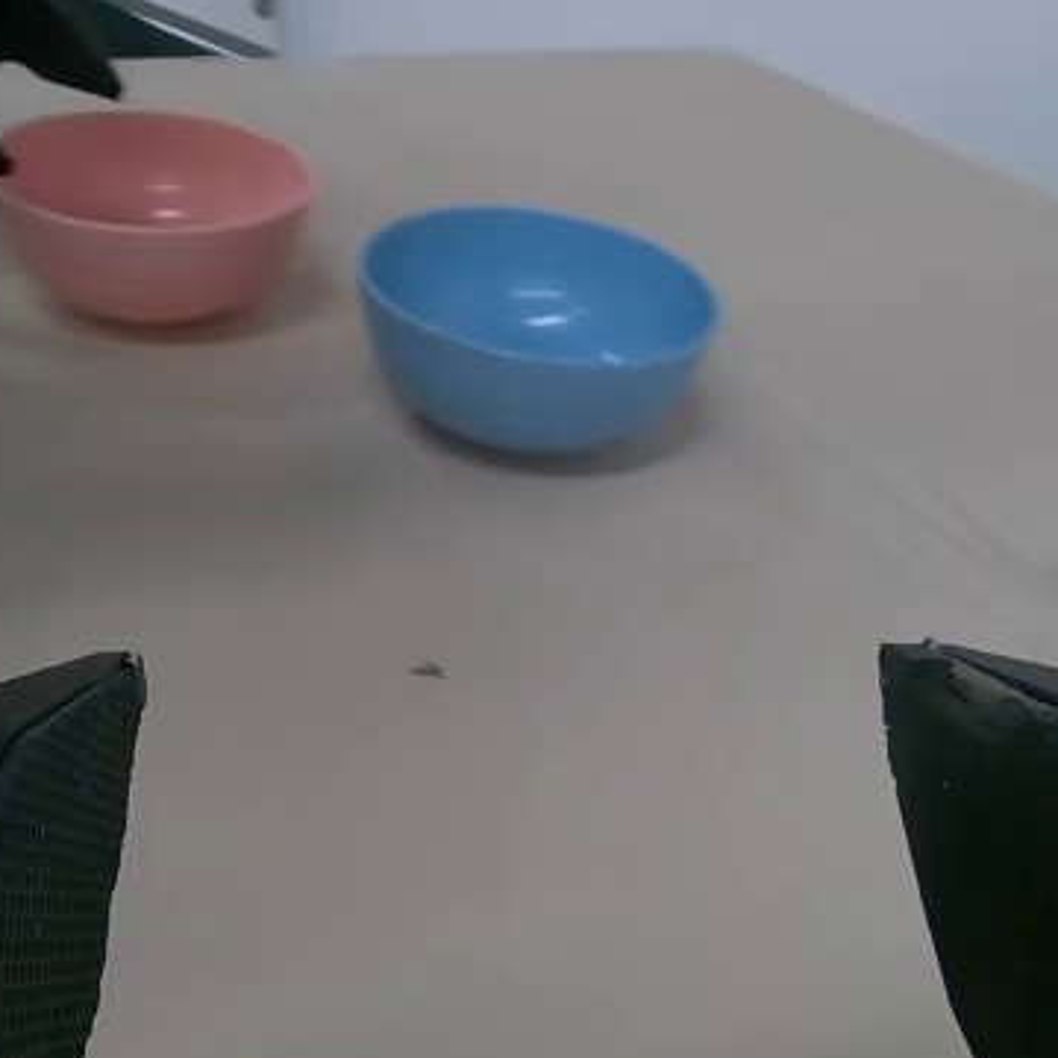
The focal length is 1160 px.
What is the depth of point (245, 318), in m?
0.458
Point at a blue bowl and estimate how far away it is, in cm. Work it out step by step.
Position in the image: (539, 321)
Edges: (368, 330), (712, 330)
Span in the image = 712 - 368 = 344 px
True span ≈ 12.1 cm
Distance from the camera = focal length * true span / span in the image = 1160 * 12.1 / 344 = 40.8 cm
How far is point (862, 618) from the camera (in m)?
0.354
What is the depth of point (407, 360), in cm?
37.7
